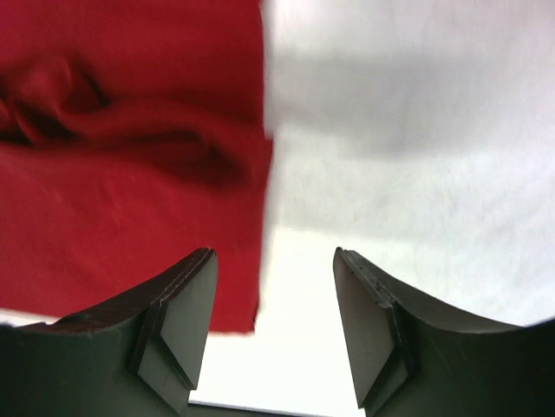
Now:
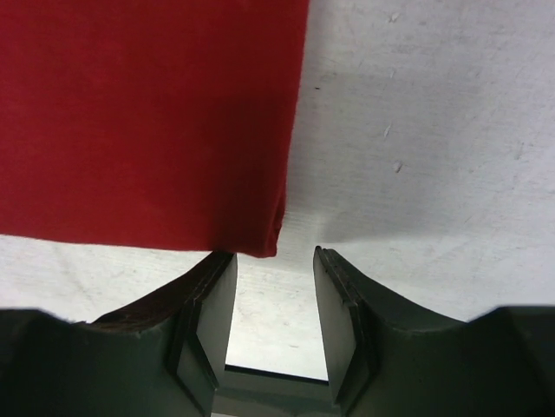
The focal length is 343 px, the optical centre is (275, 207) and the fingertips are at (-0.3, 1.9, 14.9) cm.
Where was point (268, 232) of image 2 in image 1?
[247, 318]
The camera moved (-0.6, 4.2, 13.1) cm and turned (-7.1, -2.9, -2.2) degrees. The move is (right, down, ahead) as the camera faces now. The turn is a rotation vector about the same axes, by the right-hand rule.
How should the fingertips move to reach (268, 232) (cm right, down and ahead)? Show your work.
Same point in image 1: (247, 318)
Lens distortion: small
With the camera's turn undone = (247, 318) rotated by (7.1, 2.9, 2.2) degrees = (262, 272)
Shift in y = 272 - 232 = 40 px
Pixels from centre = 272 - 207 = 65 px
Depth = (focal length * move down - pixels from centre * move ahead) / shift = (343 * 4.2 - 65 * 13.1) / 40 = (1440.6 - 851.5) / 40 = 589.1 / 40 = 14.7 cm
Right of the camera = (x - centre x) * depth / focal length = (268 - 275) * 14.7 / 343 = -0.3 cm
Down from the camera = (y - centre y) * depth / focal length = (232 - 207) * 14.7 / 343 = 1.1 cm
Offset = (right, down, depth) - fingertips = (-0.3, 1.1, 14.7) - (-0.3, 1.9, 14.9) = (0.0, -0.8, -0.2) cm
Between the fingers? yes
